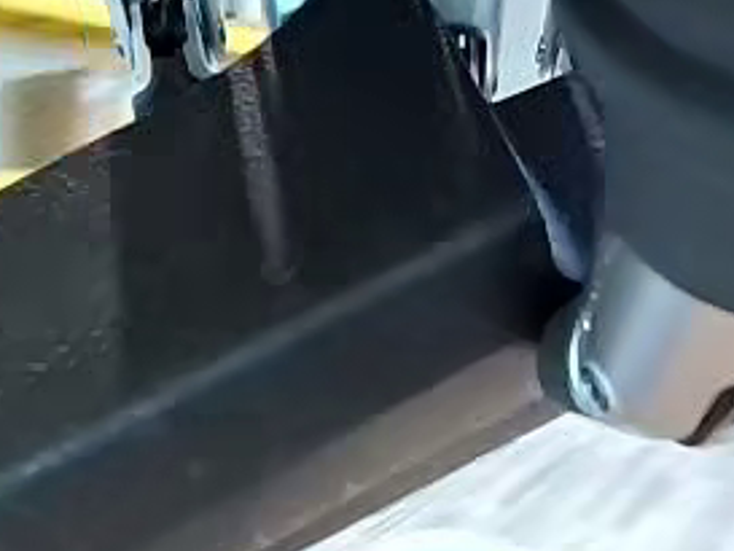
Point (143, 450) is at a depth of 0.091 metres.
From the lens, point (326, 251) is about 0.095 metres away.
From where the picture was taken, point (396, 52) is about 0.110 metres away.
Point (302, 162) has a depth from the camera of 0.102 metres.
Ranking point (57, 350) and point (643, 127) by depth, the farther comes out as point (57, 350).
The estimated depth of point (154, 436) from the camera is 0.090 metres.
